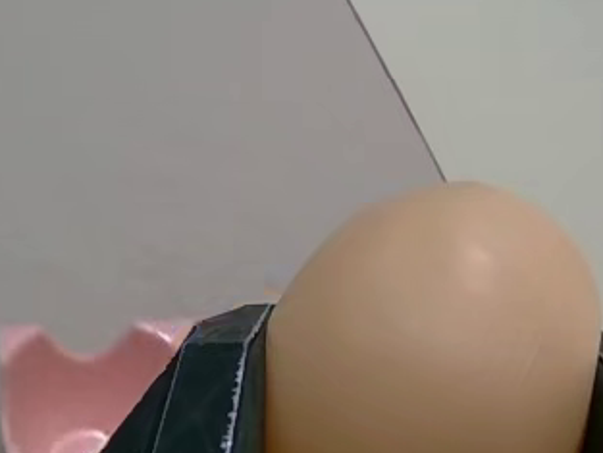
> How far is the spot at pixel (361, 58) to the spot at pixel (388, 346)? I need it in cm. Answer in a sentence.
The direct distance between the spot at pixel (361, 58) and the spot at pixel (388, 346) works out to 41.2 cm.
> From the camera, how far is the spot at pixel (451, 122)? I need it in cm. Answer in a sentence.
The estimated depth of the spot at pixel (451, 122) from the camera is 45.8 cm.
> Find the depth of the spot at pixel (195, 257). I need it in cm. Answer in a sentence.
The image puts the spot at pixel (195, 257) at a depth of 28.9 cm.
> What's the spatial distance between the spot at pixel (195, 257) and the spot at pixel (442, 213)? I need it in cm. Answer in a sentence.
The real-world distance between the spot at pixel (195, 257) and the spot at pixel (442, 213) is approximately 21.3 cm.
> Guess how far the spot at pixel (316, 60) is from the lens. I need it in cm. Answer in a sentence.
The estimated depth of the spot at pixel (316, 60) from the camera is 44.2 cm.
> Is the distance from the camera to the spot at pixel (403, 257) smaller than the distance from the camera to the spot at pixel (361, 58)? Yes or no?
yes
